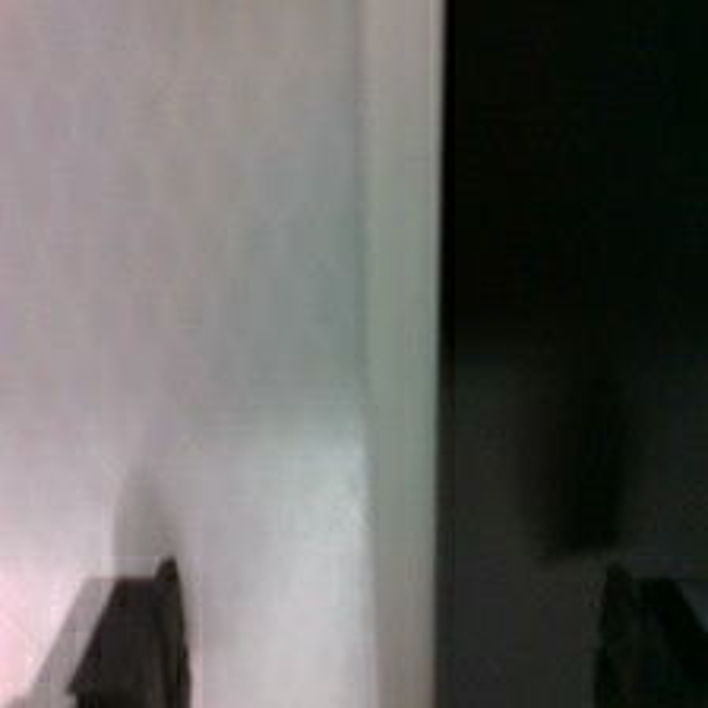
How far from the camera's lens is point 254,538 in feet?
0.277

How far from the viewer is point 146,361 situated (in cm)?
7.7

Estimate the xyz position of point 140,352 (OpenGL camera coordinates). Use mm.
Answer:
(-33, 0, -77)

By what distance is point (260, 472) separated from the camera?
82mm

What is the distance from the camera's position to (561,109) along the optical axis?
2.79 inches

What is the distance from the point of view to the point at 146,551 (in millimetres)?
84

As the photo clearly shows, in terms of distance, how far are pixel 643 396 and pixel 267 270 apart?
2.27 inches

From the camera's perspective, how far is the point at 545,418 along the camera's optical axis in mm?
75

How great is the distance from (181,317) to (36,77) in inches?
1.03

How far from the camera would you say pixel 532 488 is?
7.8 cm

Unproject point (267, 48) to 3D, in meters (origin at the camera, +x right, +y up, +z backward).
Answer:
(-0.013, 0.023, -0.069)

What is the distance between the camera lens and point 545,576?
0.081 metres

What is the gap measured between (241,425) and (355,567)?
2.4 centimetres

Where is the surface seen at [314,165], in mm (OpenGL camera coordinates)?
(-6, 15, -72)

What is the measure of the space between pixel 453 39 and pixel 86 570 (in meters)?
0.075

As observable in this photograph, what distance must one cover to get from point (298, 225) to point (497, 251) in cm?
2.9

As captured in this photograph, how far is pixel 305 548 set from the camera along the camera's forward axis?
0.280 feet
